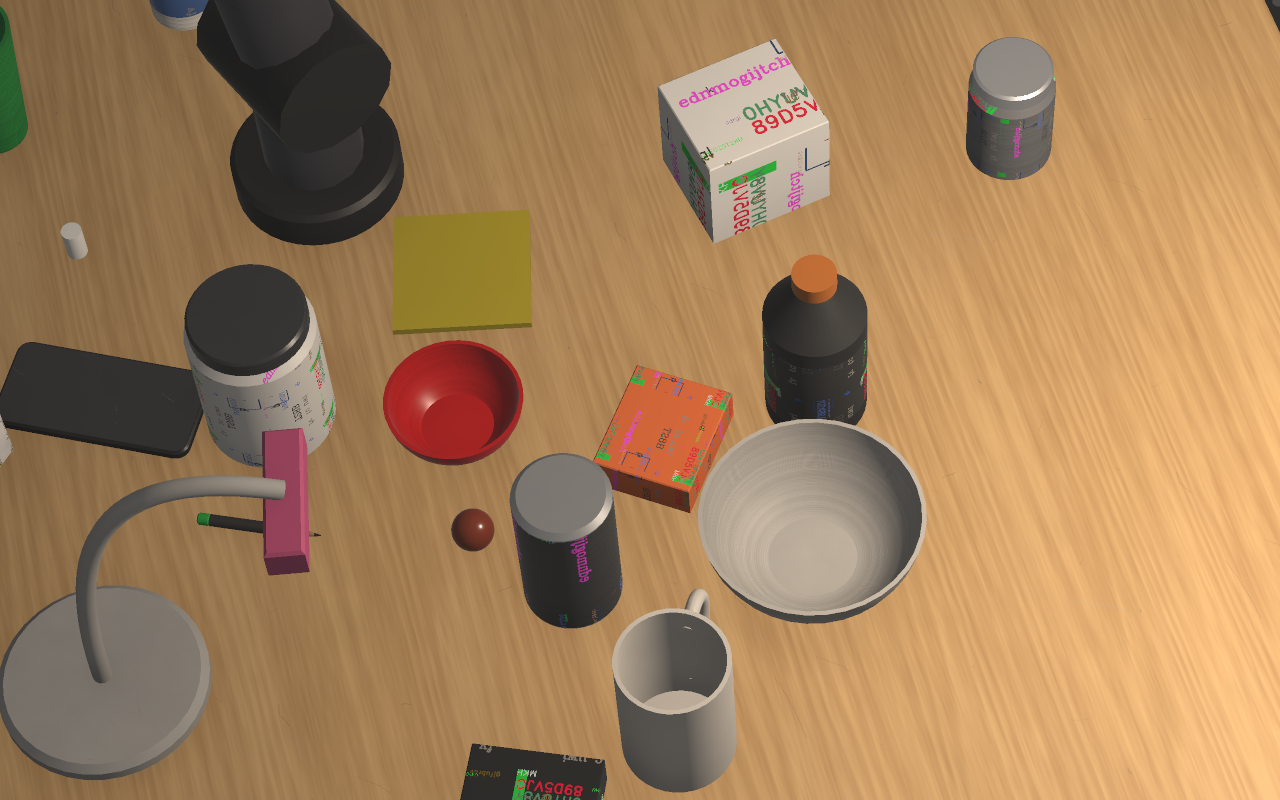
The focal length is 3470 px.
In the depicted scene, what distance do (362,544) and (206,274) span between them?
25.6cm

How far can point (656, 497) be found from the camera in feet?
7.672

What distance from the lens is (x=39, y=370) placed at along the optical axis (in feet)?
7.938

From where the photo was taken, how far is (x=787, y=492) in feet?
7.645

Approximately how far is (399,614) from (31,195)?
0.452 meters

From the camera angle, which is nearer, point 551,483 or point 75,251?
point 551,483

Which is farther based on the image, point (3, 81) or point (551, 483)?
point (3, 81)

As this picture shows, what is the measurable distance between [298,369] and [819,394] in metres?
0.346

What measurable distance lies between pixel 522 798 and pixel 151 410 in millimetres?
410

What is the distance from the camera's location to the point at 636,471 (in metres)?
2.326

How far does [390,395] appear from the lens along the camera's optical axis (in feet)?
7.758

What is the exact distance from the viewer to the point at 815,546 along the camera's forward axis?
2.316m

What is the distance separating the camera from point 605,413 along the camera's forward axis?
2.386 metres

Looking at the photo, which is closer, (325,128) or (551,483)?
(551,483)

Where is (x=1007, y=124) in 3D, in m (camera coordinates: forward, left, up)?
(2.413, -0.255, 0.192)

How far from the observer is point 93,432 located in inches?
94.07

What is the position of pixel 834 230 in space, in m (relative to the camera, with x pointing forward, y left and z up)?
(2.459, -0.138, 0.120)

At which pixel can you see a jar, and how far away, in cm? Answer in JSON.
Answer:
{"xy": [1010, 108], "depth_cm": 240.2}
